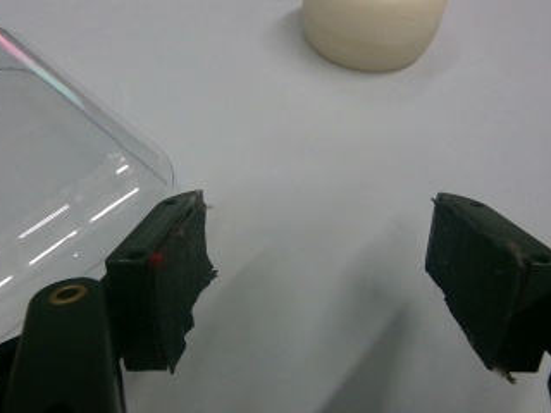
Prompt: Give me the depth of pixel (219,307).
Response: approximately 4.4 in

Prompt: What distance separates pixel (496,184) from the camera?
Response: approximately 5.5 in

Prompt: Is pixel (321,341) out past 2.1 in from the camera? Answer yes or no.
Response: yes

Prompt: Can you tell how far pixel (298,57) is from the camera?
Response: approximately 7.1 in

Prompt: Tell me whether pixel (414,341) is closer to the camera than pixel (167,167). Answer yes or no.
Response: yes

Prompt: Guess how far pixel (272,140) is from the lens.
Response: approximately 5.9 in

